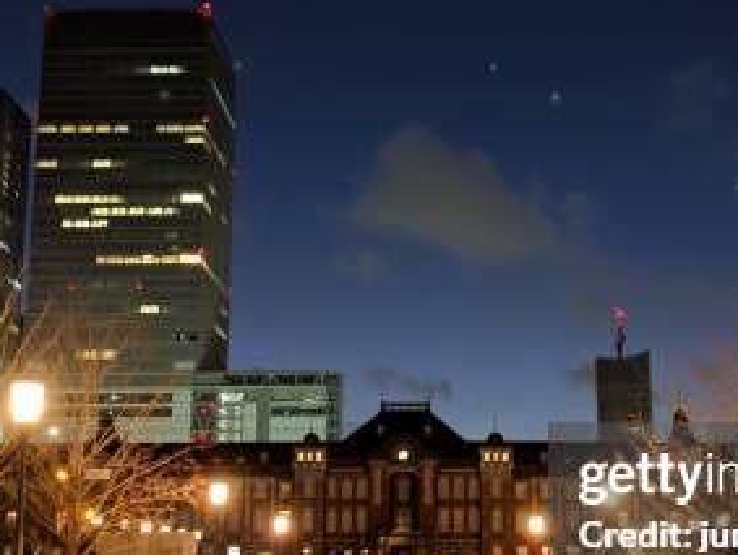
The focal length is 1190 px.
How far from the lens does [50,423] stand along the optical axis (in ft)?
175

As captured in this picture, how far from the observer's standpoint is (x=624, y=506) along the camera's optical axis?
2500 inches

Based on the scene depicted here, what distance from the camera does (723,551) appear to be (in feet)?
191

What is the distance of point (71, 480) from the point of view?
4534 cm

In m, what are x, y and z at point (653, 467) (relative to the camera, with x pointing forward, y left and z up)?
(52.64, -12.74, -8.53)

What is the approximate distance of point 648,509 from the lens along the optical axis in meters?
62.5

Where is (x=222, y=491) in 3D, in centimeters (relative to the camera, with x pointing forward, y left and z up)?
(5029, 616, -907)

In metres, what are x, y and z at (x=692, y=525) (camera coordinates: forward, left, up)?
(61.61, -16.99, -13.02)

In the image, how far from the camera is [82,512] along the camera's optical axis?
45.8 metres

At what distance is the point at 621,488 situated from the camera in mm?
64764

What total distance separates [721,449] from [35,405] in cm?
3744

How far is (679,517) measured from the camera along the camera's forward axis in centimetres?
6371

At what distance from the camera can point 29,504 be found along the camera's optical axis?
75.2 m

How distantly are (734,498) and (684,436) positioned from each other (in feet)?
29.1
